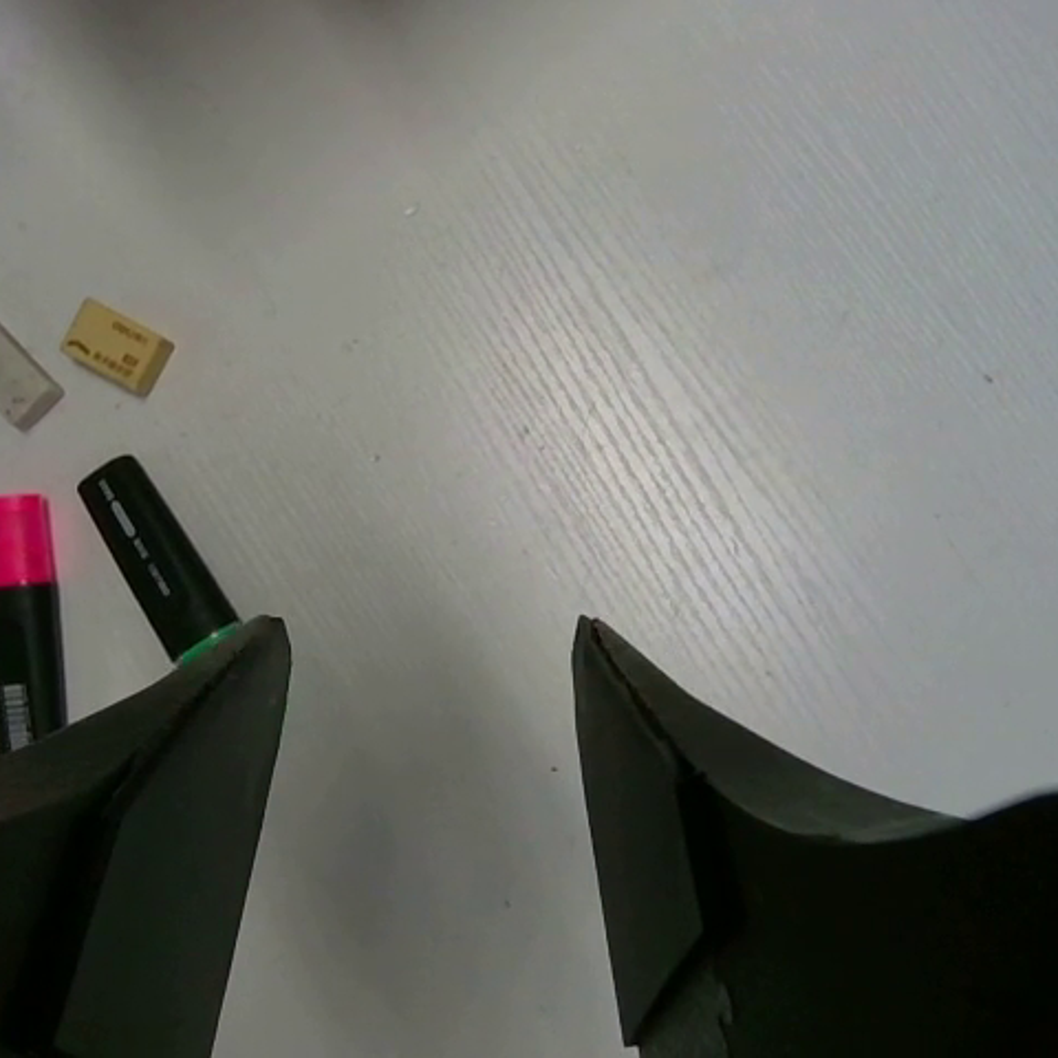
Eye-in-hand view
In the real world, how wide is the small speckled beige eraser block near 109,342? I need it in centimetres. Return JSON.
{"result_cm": 2}

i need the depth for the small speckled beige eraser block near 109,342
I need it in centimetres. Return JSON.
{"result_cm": 30}

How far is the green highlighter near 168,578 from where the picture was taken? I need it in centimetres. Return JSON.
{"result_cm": 30}

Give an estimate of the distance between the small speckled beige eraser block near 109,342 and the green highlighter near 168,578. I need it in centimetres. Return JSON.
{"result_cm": 9}

